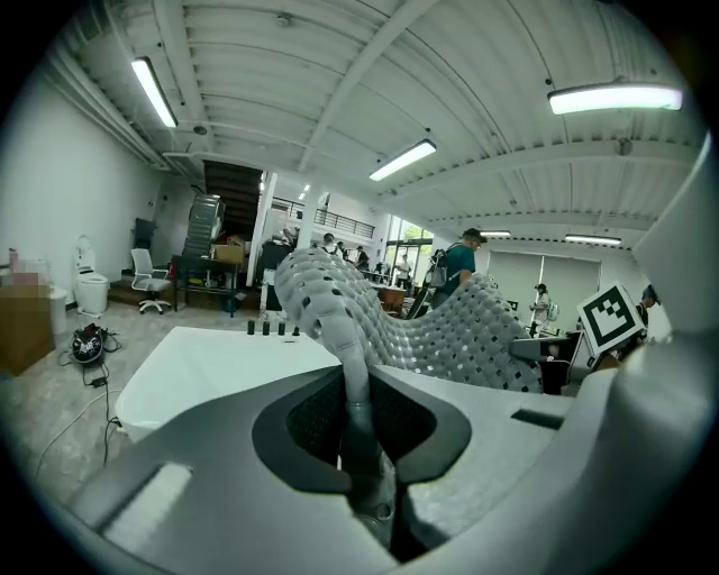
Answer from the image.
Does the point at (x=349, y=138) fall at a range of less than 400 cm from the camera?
yes
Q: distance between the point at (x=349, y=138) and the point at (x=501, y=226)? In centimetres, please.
351.1 cm
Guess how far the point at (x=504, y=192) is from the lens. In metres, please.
2.153 m
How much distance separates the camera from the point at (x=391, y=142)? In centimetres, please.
190.9 cm
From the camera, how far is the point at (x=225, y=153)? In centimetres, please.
214.4 cm
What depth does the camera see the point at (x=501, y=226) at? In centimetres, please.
298.2 cm
